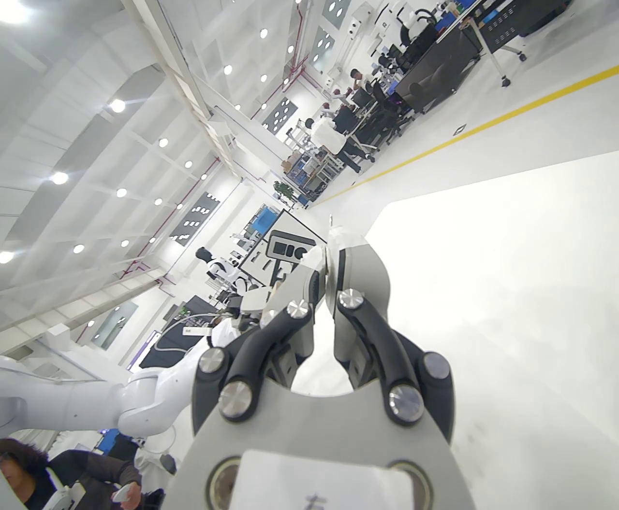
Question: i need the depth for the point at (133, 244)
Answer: Depth: 5.88 metres.

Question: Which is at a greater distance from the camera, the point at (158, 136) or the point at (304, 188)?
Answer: The farther one is the point at (304, 188).

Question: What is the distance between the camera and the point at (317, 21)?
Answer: 5.19 metres, roughly.

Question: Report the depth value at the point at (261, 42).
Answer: I'd estimate 4.70 metres.

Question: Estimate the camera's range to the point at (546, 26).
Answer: It's 2.06 metres away.

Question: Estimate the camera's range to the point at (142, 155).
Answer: About 4.26 metres.

